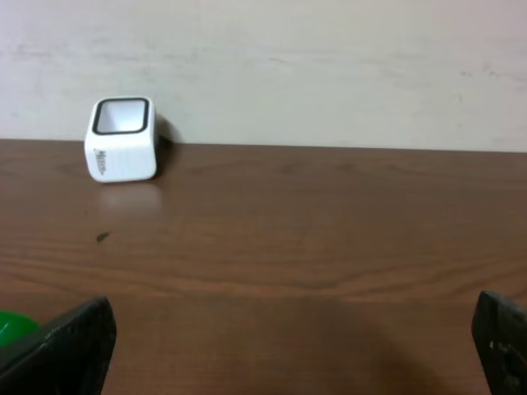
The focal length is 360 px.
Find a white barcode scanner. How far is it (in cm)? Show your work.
Pixel: (121, 133)
Endpoints: (85, 139), (157, 139)
Apparent span = 157 − 85 = 72 px
True span ≈ 9.0 cm
Distance = focal length × true span / apparent span = 360 × 9.0 / 72 = 45.0 cm
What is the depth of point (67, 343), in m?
0.077
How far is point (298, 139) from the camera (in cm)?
61.0
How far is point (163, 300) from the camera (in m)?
0.314
